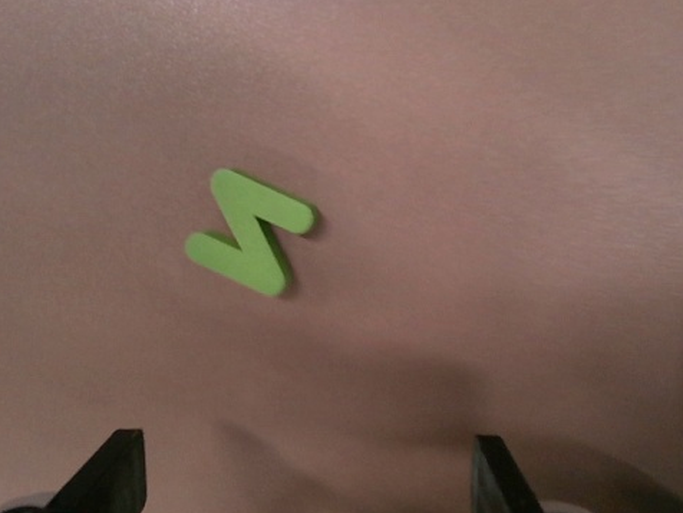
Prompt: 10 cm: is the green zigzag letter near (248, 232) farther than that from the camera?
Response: Yep.

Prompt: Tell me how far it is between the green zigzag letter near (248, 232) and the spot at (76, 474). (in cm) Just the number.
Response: 8.0

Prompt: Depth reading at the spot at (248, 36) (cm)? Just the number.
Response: 16.6

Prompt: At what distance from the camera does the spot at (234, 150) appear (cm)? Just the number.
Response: 17.2

